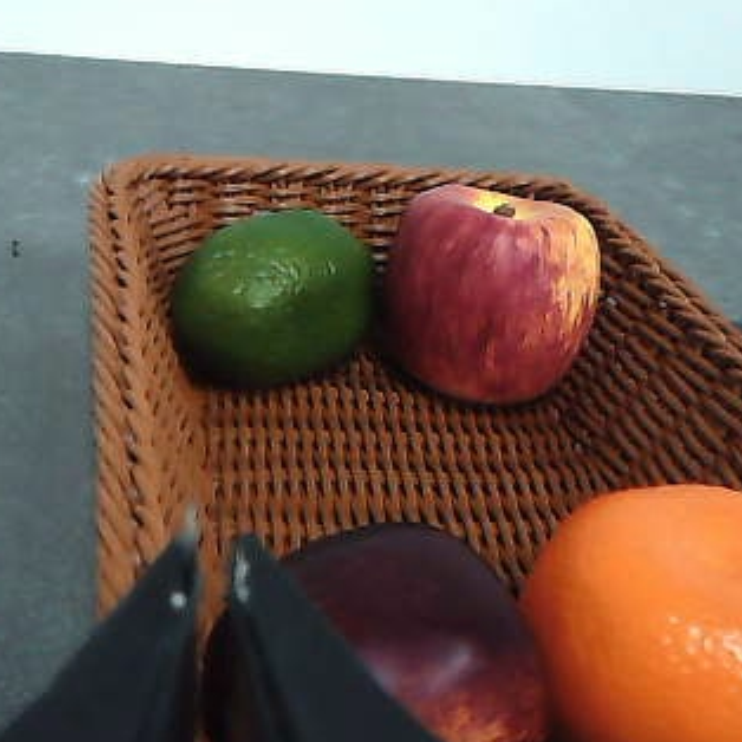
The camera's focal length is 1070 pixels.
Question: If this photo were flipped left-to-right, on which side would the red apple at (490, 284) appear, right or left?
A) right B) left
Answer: B

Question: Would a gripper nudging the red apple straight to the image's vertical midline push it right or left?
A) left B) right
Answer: A

